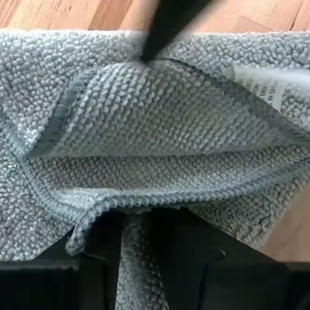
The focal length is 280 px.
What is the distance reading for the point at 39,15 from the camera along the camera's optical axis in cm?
10.2

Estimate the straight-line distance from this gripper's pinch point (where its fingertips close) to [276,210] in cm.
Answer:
5.0

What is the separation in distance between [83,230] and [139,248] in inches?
1.33

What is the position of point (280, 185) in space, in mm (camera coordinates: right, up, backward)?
(46, -12, -112)

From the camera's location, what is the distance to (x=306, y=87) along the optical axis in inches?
4.38

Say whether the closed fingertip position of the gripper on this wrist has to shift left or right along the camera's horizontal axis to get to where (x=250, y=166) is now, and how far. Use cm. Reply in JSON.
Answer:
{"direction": "right", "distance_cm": 4.1}

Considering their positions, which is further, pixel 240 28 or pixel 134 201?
pixel 240 28

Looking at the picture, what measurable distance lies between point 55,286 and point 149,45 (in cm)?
8.7

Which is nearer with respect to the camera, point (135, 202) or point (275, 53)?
point (135, 202)

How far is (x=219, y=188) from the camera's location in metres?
0.104

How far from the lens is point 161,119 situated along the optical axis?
3.95 inches

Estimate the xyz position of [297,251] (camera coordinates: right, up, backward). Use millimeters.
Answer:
(51, -35, -108)

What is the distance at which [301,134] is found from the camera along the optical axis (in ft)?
0.359

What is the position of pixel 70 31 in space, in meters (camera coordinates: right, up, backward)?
(-0.031, 0.046, -0.101)

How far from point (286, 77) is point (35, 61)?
93 millimetres

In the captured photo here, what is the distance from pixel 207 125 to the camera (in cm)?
10.4

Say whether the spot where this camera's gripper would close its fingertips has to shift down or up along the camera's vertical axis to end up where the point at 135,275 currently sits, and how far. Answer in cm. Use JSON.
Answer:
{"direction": "down", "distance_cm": 2.2}

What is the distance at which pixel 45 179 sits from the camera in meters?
0.099

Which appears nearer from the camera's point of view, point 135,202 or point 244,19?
point 135,202

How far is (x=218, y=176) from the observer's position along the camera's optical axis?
0.106m

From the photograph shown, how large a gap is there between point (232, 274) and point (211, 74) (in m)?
0.073

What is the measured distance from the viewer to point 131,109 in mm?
96

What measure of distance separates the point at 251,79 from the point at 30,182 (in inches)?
3.53

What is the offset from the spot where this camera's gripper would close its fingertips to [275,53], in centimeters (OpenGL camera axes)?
(5.1, 5.9, -0.3)
